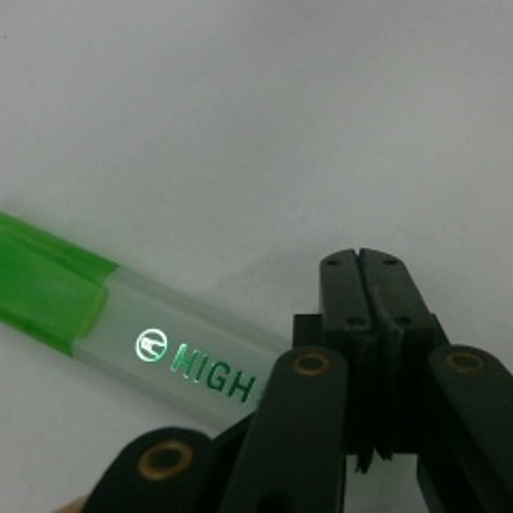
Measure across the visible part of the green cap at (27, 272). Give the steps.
True size ≈ 2.3 cm
Edge pixels: (5, 320), (47, 234)
Size in the image = √((47 − 5)² + (320 − 234)²) = 96 px
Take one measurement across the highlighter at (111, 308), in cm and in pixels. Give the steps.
True size ≈ 2.5 cm
Edge pixels: (86, 363), (129, 272)
Size in the image = √((129 − 86)² + (363 − 272)²) = 101 px
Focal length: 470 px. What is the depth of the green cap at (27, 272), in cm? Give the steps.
Depth = focal length × true size / size in the image = 470 × 2.3 / 96 = 11.3 cm
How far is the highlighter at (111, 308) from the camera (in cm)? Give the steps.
Depth = focal length × true size / size in the image = 470 × 2.5 / 101 = 11.6 cm
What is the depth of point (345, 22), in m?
0.138
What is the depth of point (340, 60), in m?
0.136
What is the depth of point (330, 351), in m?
0.074
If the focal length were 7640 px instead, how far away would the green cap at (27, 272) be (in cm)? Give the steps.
Depth = focal length × true size / size in the image = 7640 × 2.3 / 96 = 183.0 cm
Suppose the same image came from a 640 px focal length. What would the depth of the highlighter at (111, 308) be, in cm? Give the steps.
Depth = focal length × true size / size in the image = 640 × 2.5 / 101 = 15.8 cm
